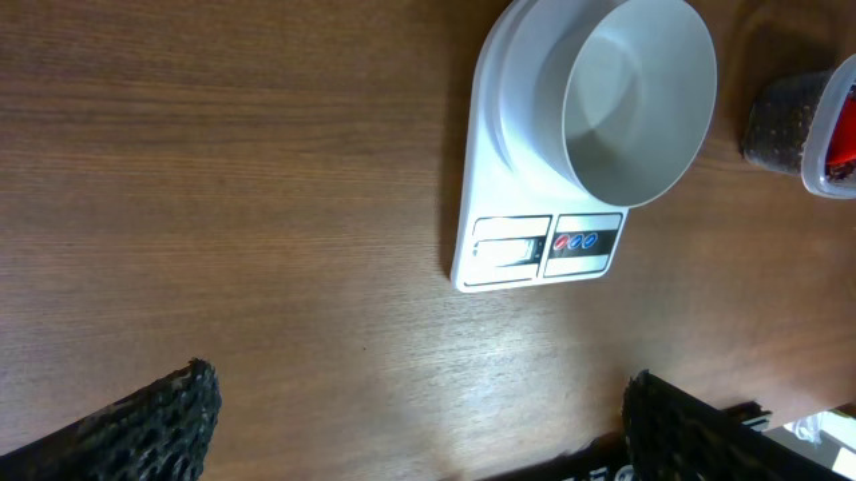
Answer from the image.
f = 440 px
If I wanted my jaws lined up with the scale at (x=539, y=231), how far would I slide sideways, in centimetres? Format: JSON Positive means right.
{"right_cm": 8.5}

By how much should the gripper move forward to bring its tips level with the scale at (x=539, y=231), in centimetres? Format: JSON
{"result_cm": 23.0}

